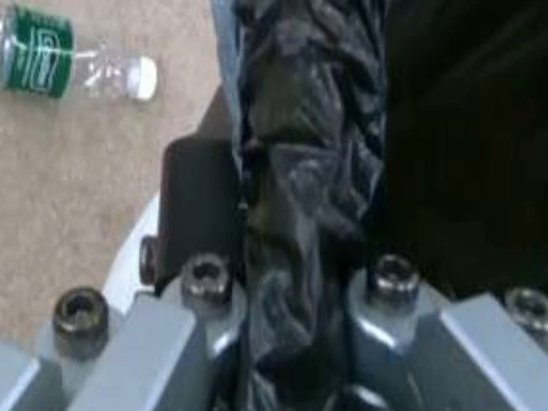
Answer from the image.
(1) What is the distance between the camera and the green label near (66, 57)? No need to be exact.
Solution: About 53 cm
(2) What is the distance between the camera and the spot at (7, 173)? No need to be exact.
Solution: About 52 cm
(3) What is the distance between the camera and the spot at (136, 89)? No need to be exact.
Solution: About 61 cm
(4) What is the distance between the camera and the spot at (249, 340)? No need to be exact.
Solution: About 10 cm
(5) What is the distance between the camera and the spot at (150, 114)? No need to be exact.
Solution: About 63 cm
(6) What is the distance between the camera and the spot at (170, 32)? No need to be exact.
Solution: About 69 cm
